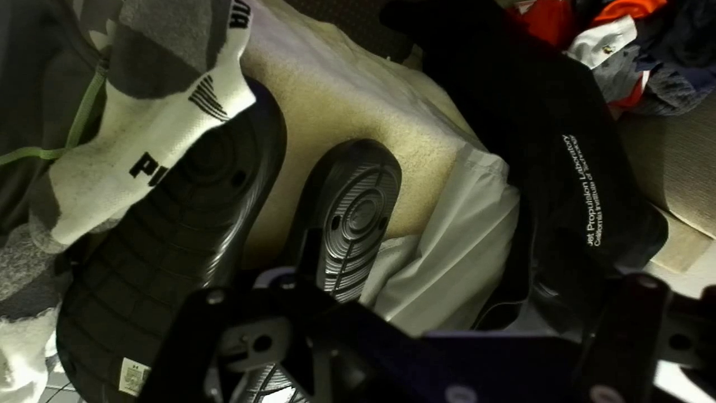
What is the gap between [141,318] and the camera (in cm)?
28.9

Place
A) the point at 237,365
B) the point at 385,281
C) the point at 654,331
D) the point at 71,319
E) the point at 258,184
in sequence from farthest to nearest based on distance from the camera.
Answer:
the point at 385,281
the point at 71,319
the point at 258,184
the point at 237,365
the point at 654,331

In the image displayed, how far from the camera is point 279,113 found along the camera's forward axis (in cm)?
27.9

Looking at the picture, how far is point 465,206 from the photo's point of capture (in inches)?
14.50

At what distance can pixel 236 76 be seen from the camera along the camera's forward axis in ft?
0.787

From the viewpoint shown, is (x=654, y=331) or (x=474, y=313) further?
(x=474, y=313)

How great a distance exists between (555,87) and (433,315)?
0.283 metres

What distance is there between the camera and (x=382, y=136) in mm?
328

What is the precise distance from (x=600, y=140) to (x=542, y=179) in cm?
11.4

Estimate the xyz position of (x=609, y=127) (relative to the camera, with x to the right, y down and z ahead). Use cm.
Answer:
(28.0, -8.5, 46.2)

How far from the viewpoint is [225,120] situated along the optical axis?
0.818ft

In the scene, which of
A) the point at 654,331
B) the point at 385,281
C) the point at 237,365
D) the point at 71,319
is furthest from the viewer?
the point at 385,281

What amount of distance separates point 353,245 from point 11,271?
9.02 inches

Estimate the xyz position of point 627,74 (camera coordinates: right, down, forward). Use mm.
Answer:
(606, -294, 934)

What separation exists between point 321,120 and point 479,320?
0.252 metres

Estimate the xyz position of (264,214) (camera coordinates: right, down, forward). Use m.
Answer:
(-0.076, 0.009, 0.324)

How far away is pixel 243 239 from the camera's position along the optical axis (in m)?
0.291

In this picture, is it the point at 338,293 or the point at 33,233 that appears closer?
the point at 33,233

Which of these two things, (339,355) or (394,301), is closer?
(339,355)

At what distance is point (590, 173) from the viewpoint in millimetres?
425

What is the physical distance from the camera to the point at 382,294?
0.399 meters

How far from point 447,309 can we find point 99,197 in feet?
1.049

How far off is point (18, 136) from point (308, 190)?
7.31 inches
